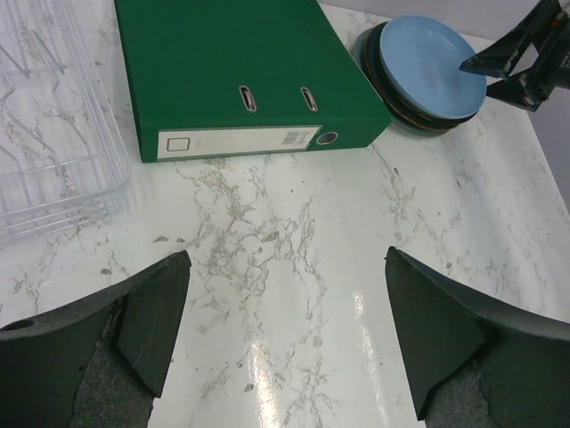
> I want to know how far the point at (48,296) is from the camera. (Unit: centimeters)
32.5 centimeters.
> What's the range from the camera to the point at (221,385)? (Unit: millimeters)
356 millimeters.
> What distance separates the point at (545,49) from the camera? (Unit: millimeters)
449 millimeters.
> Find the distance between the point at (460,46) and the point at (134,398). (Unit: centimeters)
69.5 centimeters.
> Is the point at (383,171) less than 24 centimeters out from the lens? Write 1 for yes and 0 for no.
0
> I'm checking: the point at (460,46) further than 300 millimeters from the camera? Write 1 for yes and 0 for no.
1
